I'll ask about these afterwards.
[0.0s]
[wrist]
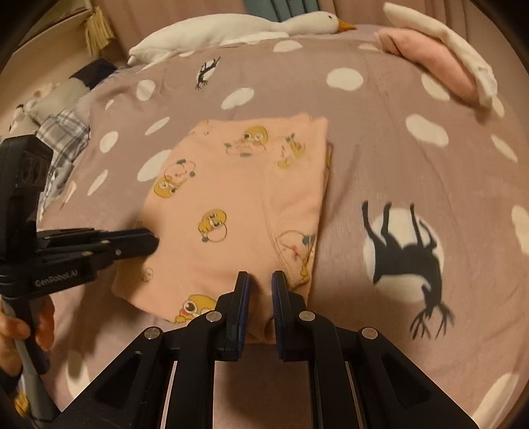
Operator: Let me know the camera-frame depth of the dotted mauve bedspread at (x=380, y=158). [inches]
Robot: About 6.5 in.
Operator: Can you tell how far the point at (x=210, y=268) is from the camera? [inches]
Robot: About 5.1 in.
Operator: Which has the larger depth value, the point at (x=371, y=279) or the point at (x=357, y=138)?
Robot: The point at (x=357, y=138).
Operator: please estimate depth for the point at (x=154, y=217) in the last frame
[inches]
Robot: About 6.8 in.
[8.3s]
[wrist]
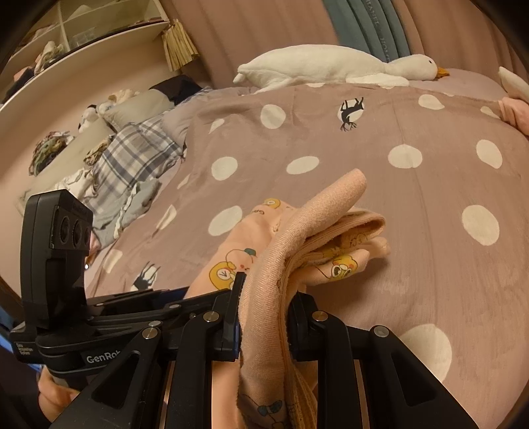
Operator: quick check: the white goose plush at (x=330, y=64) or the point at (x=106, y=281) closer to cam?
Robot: The point at (x=106, y=281).
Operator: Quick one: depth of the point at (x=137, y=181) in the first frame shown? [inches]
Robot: About 10.2 in.
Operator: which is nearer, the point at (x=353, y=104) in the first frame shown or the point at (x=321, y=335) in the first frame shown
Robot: The point at (x=321, y=335) in the first frame shown.
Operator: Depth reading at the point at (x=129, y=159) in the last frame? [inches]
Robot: About 26.7 in.
